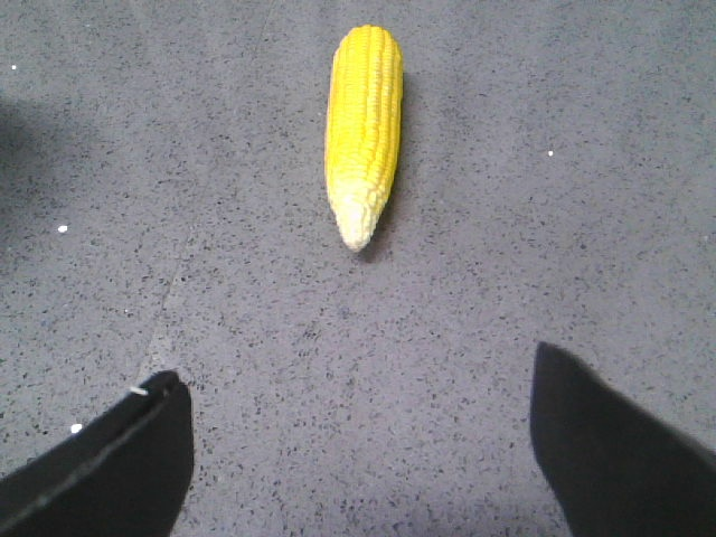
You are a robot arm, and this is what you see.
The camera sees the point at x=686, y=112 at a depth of 15.8 inches.
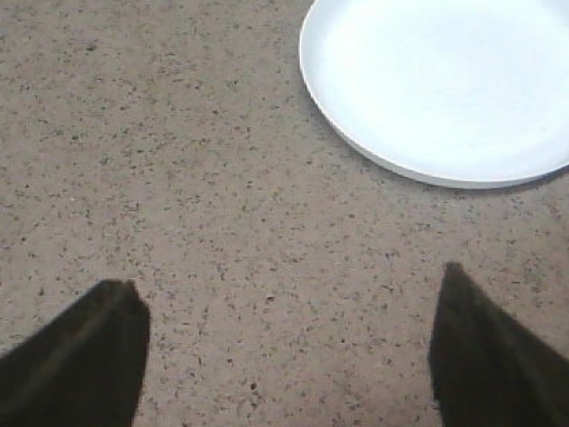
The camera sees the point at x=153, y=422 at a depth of 11.5 inches.
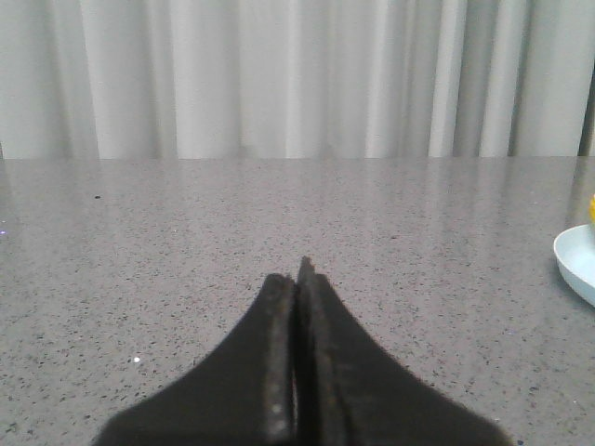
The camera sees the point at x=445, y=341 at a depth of 10.8 inches.
